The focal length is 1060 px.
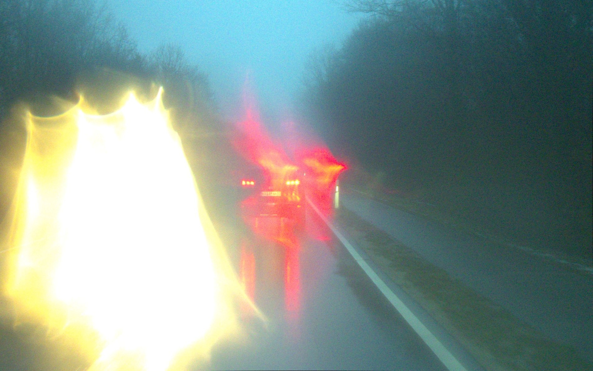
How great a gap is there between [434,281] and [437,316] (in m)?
2.93

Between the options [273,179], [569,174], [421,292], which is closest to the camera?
[421,292]

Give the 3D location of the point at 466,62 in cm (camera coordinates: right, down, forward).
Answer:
(781, -536, 4802)

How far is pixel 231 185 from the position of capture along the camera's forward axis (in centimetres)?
2535

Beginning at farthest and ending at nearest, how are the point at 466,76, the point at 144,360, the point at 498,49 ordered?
1. the point at 466,76
2. the point at 498,49
3. the point at 144,360

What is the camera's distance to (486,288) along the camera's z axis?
14.1m

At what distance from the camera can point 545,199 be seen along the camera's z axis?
3542cm

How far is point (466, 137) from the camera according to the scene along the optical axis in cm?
4819

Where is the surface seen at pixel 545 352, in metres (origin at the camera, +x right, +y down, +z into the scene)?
(2.22, 1.50, 9.38)

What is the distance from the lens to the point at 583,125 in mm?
37200

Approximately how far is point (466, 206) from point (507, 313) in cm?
3723

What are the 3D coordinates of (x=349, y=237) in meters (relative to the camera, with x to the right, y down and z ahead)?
(1.19, 1.18, 22.77)

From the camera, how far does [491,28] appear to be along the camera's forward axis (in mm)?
36989

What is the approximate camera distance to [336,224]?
82.9ft

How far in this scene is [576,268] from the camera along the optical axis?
57.5 ft

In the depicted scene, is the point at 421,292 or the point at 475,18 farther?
the point at 475,18

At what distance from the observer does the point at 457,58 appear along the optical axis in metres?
48.4

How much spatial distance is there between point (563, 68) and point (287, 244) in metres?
14.1

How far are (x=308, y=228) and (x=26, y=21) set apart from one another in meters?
23.7

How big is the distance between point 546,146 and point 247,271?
14.4m

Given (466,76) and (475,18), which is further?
(466,76)

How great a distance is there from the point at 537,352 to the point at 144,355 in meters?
3.56

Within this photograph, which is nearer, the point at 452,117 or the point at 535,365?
the point at 535,365
